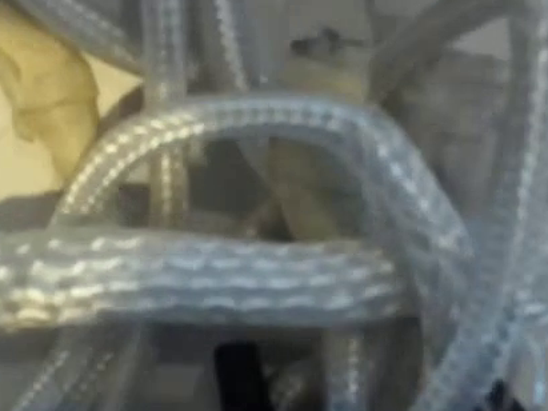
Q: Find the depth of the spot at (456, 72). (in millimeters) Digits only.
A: 172
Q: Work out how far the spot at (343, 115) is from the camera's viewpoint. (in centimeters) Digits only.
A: 15.1
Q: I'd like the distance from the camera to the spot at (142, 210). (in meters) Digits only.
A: 0.176
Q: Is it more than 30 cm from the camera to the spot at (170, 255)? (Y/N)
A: N
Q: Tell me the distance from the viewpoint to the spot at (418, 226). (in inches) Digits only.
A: 5.8
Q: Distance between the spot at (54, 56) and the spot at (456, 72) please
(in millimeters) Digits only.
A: 70
